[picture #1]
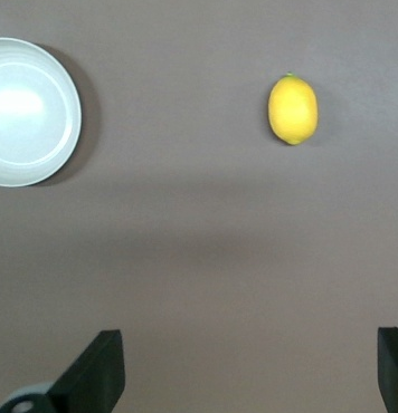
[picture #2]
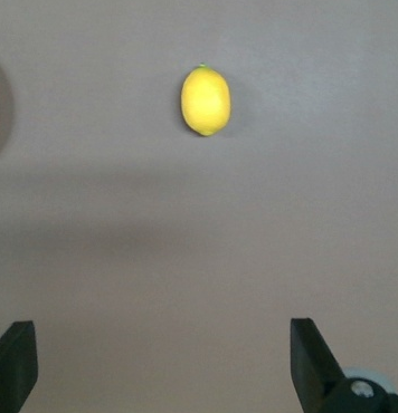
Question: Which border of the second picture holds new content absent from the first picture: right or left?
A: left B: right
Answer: B: right

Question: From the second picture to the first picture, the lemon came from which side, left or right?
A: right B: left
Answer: B: left

